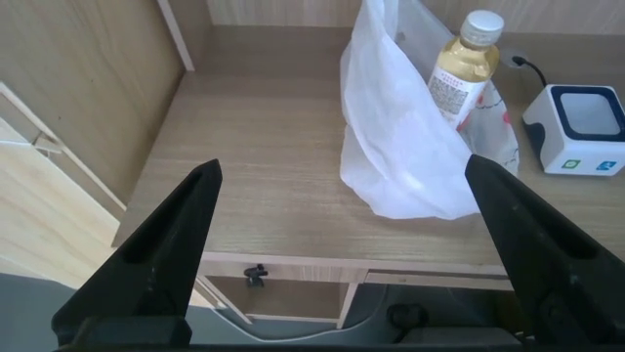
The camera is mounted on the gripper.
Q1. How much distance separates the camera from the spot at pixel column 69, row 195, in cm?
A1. 41.2 centimetres.

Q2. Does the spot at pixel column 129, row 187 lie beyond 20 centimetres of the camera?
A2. Yes.

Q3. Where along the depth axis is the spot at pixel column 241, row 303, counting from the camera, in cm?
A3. 82.6 centimetres.

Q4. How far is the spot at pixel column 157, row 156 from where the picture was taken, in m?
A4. 0.447 metres.

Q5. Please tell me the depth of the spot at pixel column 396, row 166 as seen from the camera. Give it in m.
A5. 0.358 metres.

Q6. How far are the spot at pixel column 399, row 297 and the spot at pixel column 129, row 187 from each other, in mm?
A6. 848 millimetres.

